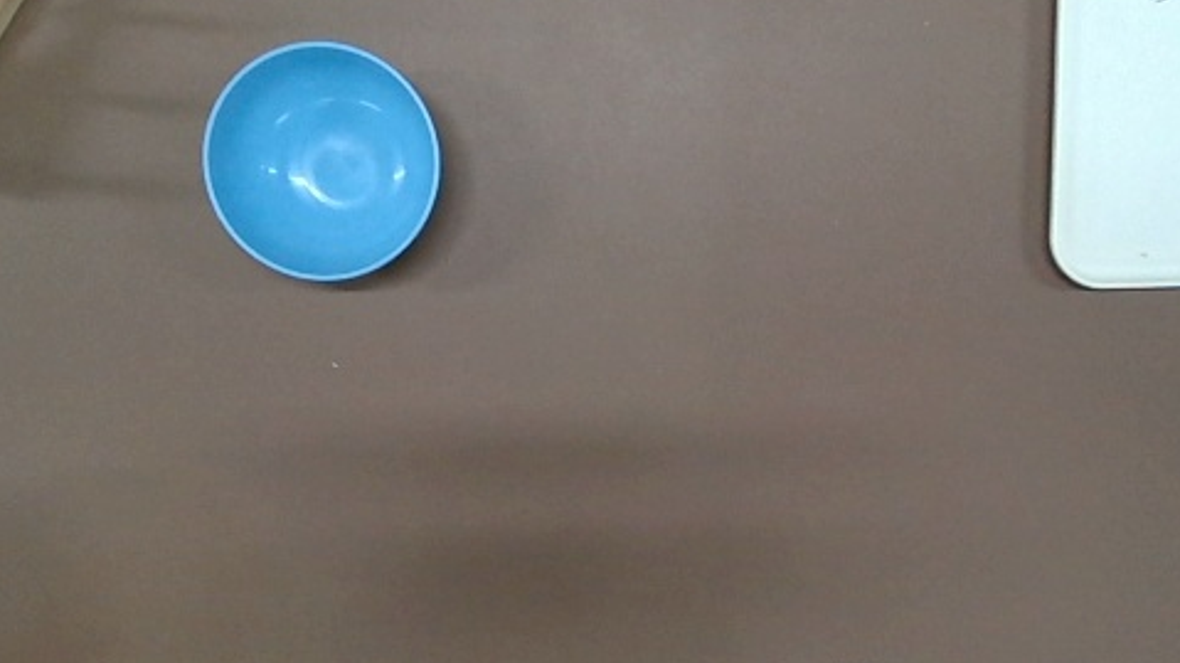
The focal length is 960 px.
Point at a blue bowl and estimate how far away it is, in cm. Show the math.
Location: (321, 144)
Endpoints: (322, 43), (322, 279)
Apparent size = 279 - 43 = 236 px
Physical size ≈ 13.5 cm
Distance = focal length * physical size / apparent size = 960 * 13.5 / 236 = 54.9 cm
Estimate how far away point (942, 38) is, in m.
0.590
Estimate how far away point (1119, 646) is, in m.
0.637
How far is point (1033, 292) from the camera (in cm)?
60.9
